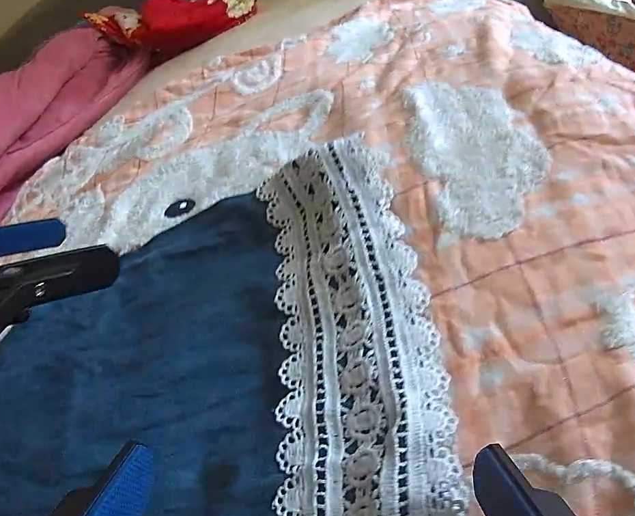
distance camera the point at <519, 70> It's about 294 mm away.
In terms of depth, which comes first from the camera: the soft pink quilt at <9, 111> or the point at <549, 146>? The point at <549, 146> is in front.
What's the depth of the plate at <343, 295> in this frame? I don't see a plate.
